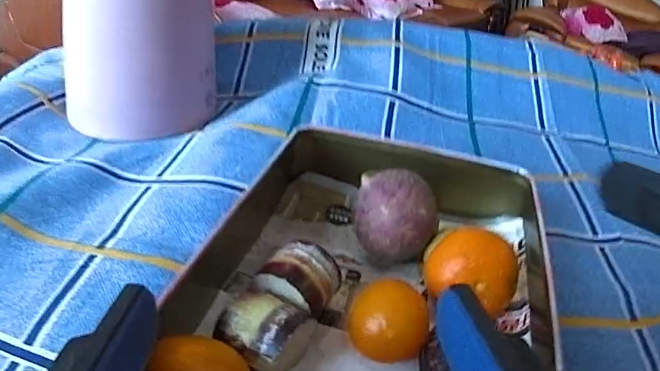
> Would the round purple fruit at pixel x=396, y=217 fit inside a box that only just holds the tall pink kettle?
Yes.
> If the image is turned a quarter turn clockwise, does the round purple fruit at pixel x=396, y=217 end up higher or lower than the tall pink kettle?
Lower.
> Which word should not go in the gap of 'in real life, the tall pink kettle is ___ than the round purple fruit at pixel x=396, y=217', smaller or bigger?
Smaller.
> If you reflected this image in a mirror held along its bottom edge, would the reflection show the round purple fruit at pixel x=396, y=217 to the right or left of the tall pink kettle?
Right.
